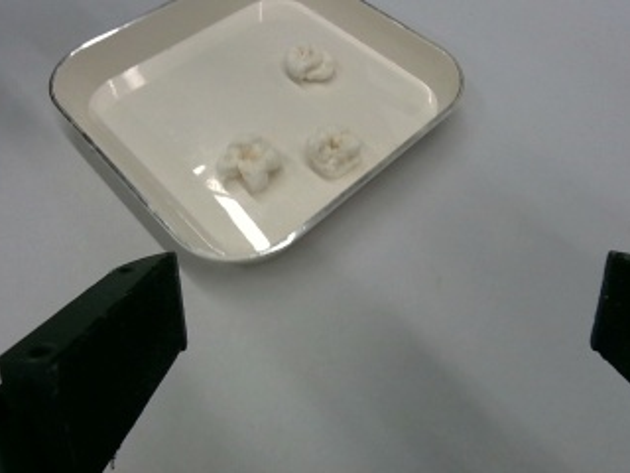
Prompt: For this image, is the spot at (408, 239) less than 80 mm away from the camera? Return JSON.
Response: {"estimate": false}

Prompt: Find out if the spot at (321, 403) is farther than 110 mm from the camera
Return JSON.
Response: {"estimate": true}

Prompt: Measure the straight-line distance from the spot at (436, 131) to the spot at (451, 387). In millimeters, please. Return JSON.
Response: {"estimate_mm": 117}

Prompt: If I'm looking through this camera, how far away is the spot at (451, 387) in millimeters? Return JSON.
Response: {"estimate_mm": 142}

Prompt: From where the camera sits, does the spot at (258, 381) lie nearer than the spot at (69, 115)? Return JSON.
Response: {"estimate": true}

